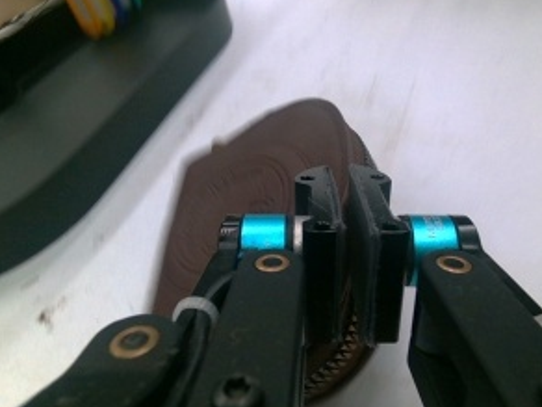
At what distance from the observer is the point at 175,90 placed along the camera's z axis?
25.7 centimetres

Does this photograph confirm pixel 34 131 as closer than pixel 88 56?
Yes

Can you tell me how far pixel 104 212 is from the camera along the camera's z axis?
0.212 metres

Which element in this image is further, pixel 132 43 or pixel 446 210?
pixel 132 43

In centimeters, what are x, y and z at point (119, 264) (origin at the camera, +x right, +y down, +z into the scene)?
(-6.8, 2.8, 18.8)

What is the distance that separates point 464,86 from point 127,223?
0.640 ft

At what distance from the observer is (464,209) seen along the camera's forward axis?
16.6 cm

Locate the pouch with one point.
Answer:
[270, 166]

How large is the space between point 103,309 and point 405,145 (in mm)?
157

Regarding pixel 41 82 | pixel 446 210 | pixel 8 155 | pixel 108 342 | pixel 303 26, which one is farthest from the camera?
pixel 41 82

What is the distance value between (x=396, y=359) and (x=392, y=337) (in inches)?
2.15

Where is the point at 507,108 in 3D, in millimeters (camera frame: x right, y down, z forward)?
(123, -49, 199)

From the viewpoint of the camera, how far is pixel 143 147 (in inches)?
9.48

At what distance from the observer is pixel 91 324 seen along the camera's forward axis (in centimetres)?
17.0

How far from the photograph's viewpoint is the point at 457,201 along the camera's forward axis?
169 mm

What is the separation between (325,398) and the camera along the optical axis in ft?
0.422

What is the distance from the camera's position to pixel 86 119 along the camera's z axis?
0.894ft

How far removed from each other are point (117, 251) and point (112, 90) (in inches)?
5.77
